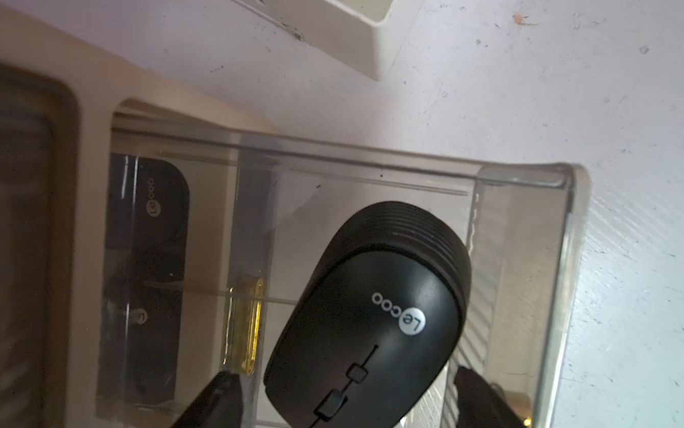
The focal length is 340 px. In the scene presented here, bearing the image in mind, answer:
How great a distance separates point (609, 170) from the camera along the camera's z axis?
213mm

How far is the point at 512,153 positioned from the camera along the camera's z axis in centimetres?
21.9

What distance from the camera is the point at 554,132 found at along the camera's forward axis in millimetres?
214

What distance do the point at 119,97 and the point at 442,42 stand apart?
0.636 ft

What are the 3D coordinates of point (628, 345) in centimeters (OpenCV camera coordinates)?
(18.6, 7.9, 22.4)

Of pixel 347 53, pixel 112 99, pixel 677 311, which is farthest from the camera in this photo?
pixel 677 311

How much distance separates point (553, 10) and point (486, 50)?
0.045 m

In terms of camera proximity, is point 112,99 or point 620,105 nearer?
point 112,99

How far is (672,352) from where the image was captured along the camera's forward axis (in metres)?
0.221

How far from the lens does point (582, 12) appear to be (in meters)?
0.205

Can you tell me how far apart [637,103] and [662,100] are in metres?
0.014

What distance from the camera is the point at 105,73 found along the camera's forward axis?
80 mm

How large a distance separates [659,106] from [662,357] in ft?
0.491

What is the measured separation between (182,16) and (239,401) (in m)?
0.236

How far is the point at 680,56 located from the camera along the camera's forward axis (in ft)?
0.661

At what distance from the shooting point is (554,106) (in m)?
0.213

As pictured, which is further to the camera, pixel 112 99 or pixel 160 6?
pixel 160 6

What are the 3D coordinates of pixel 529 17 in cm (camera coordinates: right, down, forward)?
(11.8, -11.5, 20.9)

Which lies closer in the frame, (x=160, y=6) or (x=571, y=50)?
(x=571, y=50)

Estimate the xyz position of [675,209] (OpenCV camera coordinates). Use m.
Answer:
(0.208, -0.003, 0.211)

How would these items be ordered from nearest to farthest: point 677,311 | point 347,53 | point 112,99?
point 112,99
point 347,53
point 677,311

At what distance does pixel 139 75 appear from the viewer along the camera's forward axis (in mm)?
93

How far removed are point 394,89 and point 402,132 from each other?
2.7cm
